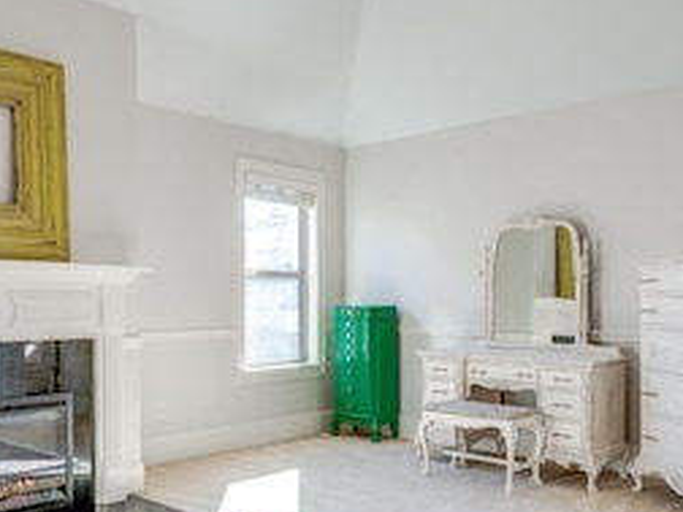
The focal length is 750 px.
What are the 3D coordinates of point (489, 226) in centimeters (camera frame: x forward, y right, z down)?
(572, 107, -20)

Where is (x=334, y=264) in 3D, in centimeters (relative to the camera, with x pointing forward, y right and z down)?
(648, -8, 9)

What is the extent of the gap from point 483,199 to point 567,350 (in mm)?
1333

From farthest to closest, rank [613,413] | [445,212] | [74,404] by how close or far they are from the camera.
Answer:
1. [445,212]
2. [613,413]
3. [74,404]

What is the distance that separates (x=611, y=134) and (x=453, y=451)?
2339mm

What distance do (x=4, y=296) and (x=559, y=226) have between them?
11.8 feet

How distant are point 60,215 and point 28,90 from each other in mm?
660

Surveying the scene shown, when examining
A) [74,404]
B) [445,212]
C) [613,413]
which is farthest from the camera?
[445,212]

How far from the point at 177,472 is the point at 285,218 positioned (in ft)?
7.68

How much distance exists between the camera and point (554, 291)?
529 centimetres

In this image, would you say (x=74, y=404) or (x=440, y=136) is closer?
(x=74, y=404)

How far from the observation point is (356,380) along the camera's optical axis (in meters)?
6.01

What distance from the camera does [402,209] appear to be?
6232 millimetres

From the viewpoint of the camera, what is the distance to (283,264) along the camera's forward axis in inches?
244

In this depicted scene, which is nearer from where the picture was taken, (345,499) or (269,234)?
(345,499)

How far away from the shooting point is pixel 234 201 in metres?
5.66

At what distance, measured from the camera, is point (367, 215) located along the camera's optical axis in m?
6.47

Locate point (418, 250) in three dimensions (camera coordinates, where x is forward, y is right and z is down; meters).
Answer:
(6.12, 0.59, -0.02)

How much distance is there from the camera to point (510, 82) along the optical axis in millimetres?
5401

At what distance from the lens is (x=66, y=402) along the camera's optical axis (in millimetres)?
3882

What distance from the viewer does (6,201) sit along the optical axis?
3.74m

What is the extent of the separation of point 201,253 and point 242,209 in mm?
512

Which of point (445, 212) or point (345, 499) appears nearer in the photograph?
point (345, 499)
